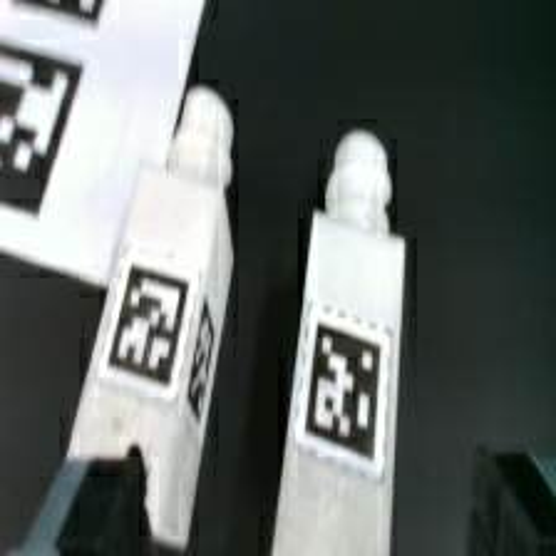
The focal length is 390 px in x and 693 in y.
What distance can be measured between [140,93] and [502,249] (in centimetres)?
16.4

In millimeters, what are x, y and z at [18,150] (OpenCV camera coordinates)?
(-118, -31, 176)

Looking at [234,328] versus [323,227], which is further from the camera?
[234,328]

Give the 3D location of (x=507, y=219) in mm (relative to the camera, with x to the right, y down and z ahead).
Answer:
(95, -13, 166)

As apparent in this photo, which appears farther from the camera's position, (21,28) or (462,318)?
(21,28)

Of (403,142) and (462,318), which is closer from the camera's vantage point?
(462,318)

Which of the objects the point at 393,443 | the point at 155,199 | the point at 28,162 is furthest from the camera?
the point at 28,162

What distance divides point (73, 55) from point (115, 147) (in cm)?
4.0

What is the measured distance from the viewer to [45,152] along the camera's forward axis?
17.5 centimetres

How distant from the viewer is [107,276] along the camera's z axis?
159 millimetres

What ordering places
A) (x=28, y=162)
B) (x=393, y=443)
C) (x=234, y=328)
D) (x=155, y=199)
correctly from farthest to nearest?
1. (x=28, y=162)
2. (x=234, y=328)
3. (x=155, y=199)
4. (x=393, y=443)

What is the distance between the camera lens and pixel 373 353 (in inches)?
4.65

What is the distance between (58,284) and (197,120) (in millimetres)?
68

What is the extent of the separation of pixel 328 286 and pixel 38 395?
111 mm

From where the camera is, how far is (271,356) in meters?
0.150

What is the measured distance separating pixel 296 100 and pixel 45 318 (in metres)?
0.118

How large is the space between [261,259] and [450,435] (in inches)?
3.17

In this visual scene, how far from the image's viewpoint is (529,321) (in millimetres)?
154

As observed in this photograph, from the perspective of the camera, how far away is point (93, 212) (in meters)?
0.167

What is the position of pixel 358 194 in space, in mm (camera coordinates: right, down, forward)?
(27, -16, 140)

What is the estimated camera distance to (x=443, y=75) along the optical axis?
0.186 m

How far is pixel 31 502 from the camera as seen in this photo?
0.448 ft

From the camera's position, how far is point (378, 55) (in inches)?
7.47
